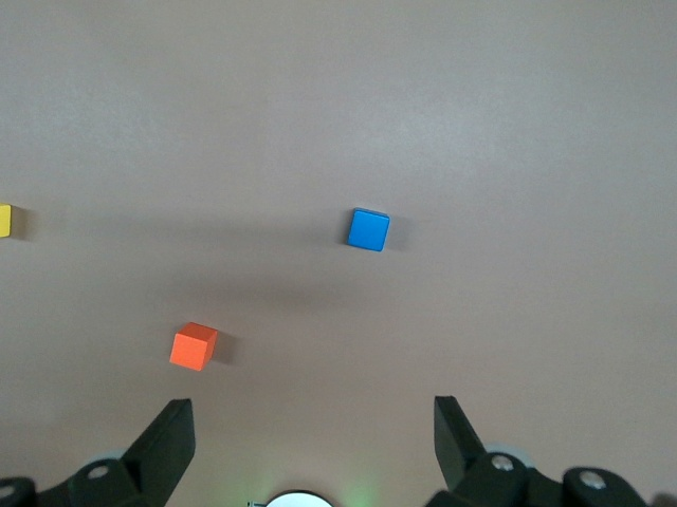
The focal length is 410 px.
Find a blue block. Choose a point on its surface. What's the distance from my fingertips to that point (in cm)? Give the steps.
Where the fingertips would meet: at (314, 404), depth ~ 16.4 cm
Blue block: at (367, 235), depth ~ 56.5 cm
Forward = object depth - fingertip depth = 56.5 - 16.4 = 40.1 cm
Right of the fingertips ~ 4.7 cm
Down from the fingertips ~ -8.8 cm
Total distance = sqrt(forward**2 + right**2 + down**2) = sqrt(40.1**2 + 4.7**2 + (-8.8)**2) = 41.3 cm
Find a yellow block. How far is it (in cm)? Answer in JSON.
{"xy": [5, 210], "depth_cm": 61.8}
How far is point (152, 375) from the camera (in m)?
0.67
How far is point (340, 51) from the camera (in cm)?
56.4
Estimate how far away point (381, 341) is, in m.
0.64
